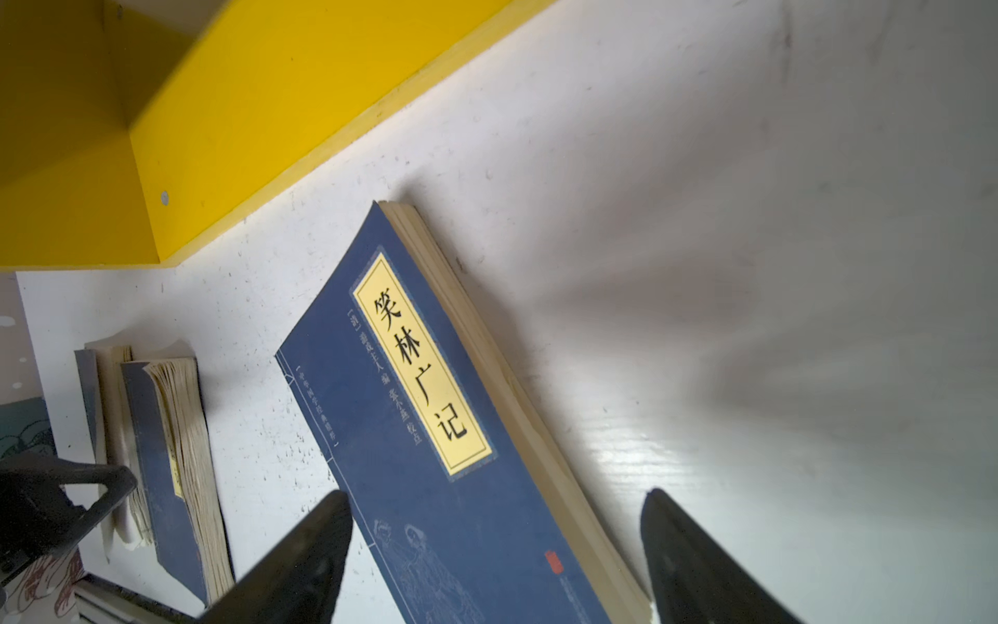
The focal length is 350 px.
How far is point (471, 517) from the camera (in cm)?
15.1
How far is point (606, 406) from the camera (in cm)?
13.5
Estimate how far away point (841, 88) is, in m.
0.095
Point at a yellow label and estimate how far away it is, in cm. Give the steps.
Pixel: (448, 419)
Opposite edges: (368, 270), (472, 464)
Size in the image = √((472 − 368)² + (464 − 270)²) = 220 px
Actual size ≈ 9.3 cm
Distance = focal length × actual size / size in the image = 350 × 9.3 / 220 = 14.8 cm
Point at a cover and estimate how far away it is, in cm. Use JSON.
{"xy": [465, 540], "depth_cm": 15.5}
